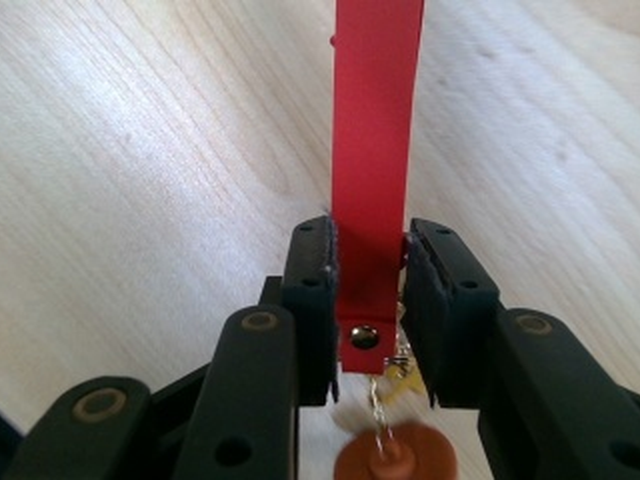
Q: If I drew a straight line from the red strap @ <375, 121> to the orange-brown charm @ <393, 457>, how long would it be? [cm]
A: 12.9 centimeters.
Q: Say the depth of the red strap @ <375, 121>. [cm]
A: 8.2 centimeters.
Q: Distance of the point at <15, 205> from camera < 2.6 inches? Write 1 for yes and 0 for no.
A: 0
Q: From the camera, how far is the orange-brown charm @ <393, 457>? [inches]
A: 6.2 inches.
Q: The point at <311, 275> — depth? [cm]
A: 7.9 centimeters.
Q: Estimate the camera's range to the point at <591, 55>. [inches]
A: 5.3 inches.
